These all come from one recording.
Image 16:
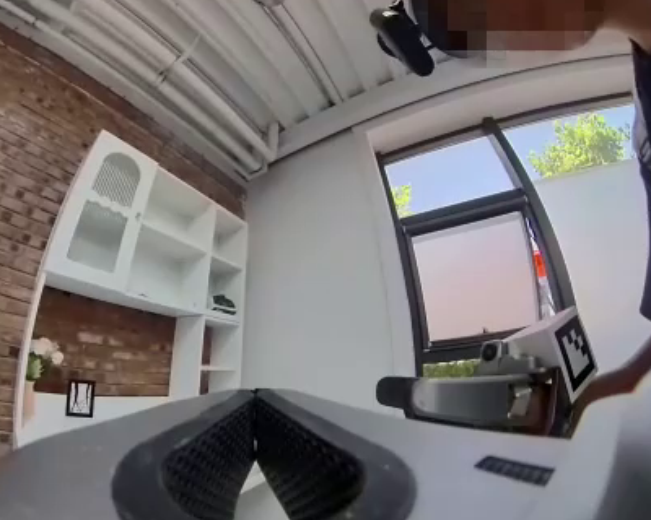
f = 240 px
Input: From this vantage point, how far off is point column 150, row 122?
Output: Roughly 136 centimeters.
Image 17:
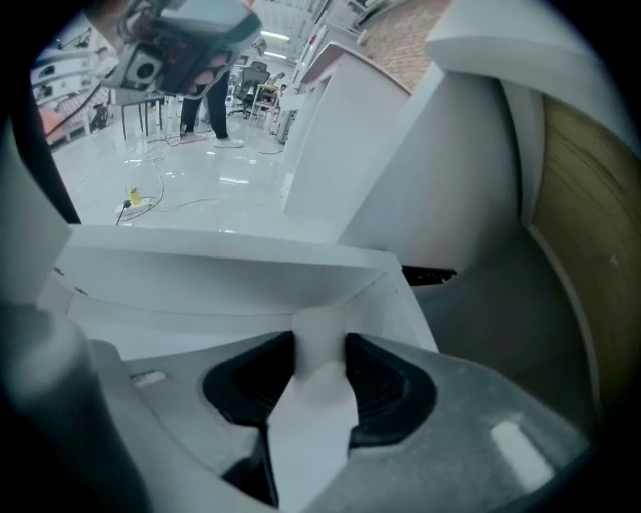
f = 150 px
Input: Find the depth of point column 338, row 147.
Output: Roughly 57 centimeters.
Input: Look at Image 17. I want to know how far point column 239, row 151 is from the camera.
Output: Roughly 114 centimeters.
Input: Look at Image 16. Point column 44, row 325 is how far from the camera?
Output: Roughly 59 centimeters.
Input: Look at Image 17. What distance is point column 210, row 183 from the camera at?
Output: Roughly 72 centimeters.
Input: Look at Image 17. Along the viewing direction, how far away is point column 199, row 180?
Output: Roughly 70 centimeters.
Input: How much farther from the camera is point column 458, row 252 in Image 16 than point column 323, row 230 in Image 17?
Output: 95 centimeters.
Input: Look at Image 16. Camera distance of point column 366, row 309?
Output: Roughly 150 centimeters.
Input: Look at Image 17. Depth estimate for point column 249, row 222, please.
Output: Roughly 66 centimeters.
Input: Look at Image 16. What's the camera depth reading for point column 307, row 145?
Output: Roughly 220 centimeters.
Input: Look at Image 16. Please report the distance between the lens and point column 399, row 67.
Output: Roughly 178 centimeters.
